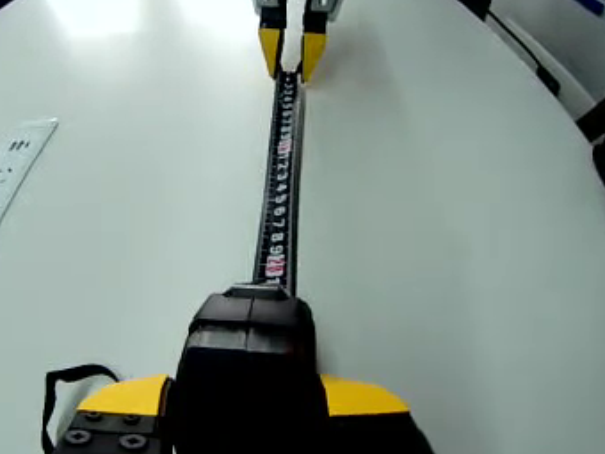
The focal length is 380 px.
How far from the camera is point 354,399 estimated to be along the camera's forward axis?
0.096 meters

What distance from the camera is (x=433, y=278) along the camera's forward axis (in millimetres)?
221

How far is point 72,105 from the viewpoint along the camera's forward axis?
12.80 inches

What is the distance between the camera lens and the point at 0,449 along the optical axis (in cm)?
13.0

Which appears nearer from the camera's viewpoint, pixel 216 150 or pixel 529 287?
pixel 529 287

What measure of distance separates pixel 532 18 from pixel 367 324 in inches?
93.17

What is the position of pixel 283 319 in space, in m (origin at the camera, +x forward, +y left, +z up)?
(0.113, 0.005, -0.028)

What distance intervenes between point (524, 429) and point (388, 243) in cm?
14.8

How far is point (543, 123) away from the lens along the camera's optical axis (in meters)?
0.341

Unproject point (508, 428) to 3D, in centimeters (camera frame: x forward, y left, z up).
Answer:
(16.3, -11.7, -11.1)

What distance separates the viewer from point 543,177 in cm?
28.6

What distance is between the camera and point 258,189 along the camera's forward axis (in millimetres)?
259

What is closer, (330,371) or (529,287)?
(330,371)

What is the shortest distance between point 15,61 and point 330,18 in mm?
488

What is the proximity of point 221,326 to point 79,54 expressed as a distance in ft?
1.610

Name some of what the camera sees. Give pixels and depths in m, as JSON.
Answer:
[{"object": "black tape measure", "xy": [246, 374], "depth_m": 0.098}]

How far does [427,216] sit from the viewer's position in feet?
0.826

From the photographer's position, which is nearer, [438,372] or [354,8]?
[438,372]
